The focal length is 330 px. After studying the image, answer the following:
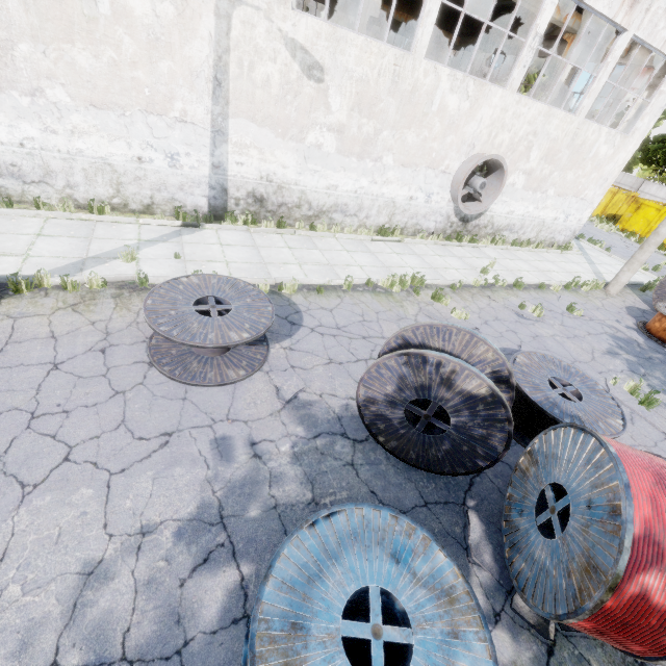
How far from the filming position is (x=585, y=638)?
3.87m

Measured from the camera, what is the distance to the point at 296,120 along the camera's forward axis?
31.5 ft

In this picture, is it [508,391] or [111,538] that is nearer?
[111,538]

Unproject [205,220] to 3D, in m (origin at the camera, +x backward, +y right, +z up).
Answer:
(-10.14, -3.88, 3.44)

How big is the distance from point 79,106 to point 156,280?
15.3 feet

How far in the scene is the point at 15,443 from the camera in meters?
4.06

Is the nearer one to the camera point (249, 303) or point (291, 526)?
point (291, 526)

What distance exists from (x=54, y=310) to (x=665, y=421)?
507 inches

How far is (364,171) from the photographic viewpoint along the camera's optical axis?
1134cm

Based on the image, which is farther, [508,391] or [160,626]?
[508,391]

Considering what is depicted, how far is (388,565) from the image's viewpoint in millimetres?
3174

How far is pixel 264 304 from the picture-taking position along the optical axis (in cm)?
605

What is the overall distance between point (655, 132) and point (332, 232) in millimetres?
74479

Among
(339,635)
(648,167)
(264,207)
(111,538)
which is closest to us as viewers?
(339,635)

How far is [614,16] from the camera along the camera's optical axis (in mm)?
11141

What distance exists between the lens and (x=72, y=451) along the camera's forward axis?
13.6 feet

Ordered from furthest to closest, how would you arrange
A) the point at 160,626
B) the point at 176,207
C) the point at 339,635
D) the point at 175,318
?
the point at 176,207
the point at 175,318
the point at 160,626
the point at 339,635

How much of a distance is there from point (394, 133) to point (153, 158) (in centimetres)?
736

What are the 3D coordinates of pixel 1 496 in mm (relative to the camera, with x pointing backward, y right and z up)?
(-3615, -3598, -1779)

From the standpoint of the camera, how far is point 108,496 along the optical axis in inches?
152

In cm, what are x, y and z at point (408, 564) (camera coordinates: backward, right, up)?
(-322, 73, -224)

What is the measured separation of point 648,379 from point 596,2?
11.9 metres

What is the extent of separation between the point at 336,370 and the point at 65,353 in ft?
14.7
